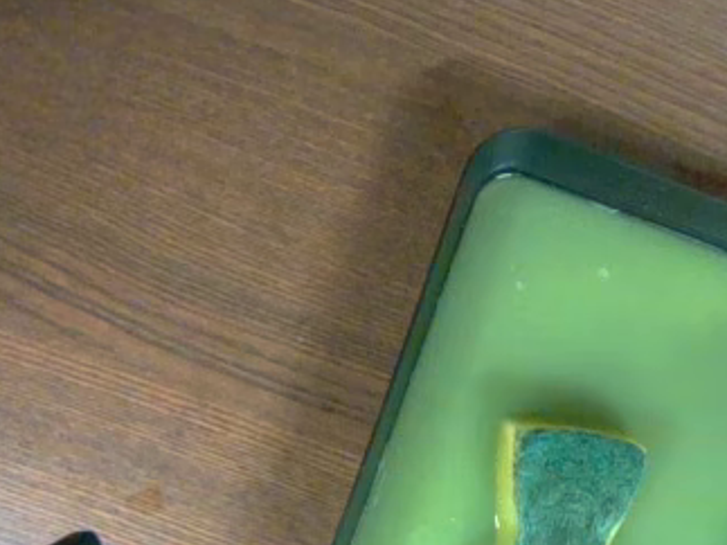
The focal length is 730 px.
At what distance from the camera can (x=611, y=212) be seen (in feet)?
1.009

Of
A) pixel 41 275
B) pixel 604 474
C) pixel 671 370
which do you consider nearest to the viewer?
pixel 604 474

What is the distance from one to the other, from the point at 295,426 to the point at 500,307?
0.098 metres

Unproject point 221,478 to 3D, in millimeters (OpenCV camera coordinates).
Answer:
(-56, 83, 302)

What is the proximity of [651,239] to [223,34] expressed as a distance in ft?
0.677

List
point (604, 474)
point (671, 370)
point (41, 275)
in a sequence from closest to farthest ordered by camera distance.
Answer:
point (604, 474) < point (671, 370) < point (41, 275)

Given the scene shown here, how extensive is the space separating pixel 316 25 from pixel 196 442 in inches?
7.31

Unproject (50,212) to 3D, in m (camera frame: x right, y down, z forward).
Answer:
(-0.127, -0.024, 0.325)

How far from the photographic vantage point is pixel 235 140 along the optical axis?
0.327m

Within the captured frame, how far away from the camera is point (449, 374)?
300 millimetres

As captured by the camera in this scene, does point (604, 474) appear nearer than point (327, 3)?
Yes

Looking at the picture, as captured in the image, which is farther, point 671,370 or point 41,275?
point 41,275

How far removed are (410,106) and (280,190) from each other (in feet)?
0.221

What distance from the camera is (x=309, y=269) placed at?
31.5 centimetres

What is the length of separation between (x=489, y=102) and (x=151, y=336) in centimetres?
17.5

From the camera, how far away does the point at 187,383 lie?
309mm

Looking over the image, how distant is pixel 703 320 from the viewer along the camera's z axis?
297 millimetres

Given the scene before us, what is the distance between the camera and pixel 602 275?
0.303 m

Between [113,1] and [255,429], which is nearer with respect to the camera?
[255,429]

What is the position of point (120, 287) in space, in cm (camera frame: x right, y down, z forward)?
(-9.8, 0.7, 31.8)

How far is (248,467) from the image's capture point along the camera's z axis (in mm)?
302

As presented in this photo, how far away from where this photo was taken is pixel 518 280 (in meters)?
0.305
